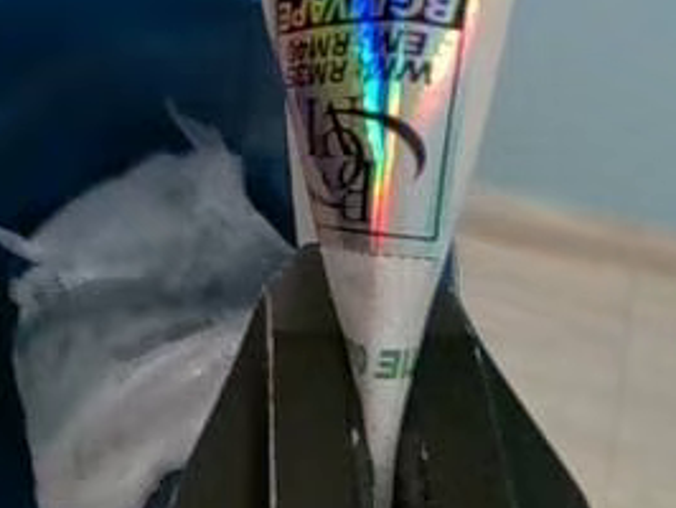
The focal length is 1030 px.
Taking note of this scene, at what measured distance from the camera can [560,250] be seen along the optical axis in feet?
2.481

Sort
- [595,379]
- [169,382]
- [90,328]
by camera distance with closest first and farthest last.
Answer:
[169,382]
[90,328]
[595,379]

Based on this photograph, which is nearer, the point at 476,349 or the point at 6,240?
the point at 476,349

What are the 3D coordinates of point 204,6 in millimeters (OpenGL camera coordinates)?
(-61, 113, -462)

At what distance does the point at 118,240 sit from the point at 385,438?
0.564 m

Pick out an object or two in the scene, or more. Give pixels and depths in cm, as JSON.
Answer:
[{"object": "flattened white carton", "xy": [402, 29], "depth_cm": 7.0}]

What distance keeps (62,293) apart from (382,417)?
59.4 centimetres

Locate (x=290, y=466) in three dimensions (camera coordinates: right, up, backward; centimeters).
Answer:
(-0.3, -1.4, -7.2)

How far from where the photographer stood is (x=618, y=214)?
0.700 metres

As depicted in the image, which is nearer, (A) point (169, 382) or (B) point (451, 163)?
(B) point (451, 163)

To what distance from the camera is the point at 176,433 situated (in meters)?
0.468

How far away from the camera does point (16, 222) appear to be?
2.033 feet

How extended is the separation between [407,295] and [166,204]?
0.557 m

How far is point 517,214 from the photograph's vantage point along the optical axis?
2.344 feet

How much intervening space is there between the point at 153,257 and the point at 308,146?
56.0 centimetres

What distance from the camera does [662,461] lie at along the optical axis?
2.456 feet

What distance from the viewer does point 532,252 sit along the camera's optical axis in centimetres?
75.6

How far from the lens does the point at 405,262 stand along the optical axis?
75 millimetres
